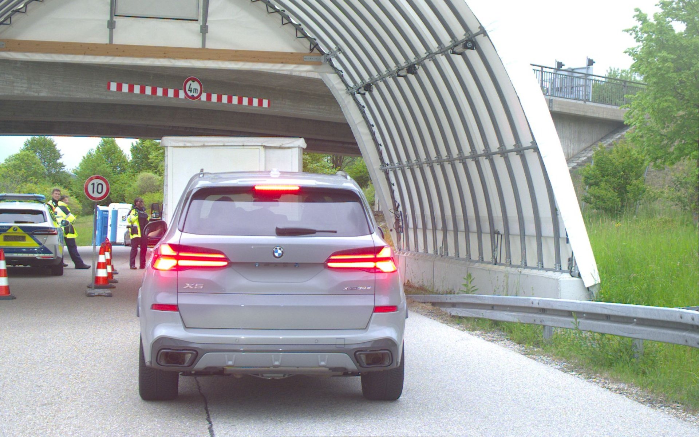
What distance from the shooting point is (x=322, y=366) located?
8.51 metres

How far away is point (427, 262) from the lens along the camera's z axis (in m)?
24.3

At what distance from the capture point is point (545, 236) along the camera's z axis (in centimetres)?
1888

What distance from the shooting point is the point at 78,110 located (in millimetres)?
42318

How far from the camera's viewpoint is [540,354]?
1314 centimetres

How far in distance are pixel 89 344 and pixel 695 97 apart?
1896cm

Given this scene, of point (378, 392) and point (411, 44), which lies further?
point (411, 44)

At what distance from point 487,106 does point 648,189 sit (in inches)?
663

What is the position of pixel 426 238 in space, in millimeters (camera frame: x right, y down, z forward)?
(1606, 499, 25348)

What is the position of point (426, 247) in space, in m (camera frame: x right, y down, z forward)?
(1.61, 0.67, 25.32)

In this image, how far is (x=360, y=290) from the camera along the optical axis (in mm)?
8646

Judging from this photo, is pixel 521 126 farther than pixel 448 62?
No

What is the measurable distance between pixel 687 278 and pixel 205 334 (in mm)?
8427

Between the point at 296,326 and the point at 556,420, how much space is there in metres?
2.03

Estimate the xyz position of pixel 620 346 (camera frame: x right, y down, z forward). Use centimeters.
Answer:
(263, 127, 1200)

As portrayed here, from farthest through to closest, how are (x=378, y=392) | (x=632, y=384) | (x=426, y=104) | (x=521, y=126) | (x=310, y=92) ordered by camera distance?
(x=310, y=92)
(x=426, y=104)
(x=521, y=126)
(x=632, y=384)
(x=378, y=392)

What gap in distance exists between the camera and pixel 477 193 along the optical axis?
21.8 m

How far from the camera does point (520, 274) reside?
62.0 feet

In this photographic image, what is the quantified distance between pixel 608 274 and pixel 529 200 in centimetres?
239

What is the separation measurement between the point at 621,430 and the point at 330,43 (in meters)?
18.3

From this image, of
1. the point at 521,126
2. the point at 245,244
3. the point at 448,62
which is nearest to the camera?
the point at 245,244

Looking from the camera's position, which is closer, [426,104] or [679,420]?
[679,420]

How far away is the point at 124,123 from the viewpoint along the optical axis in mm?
49069
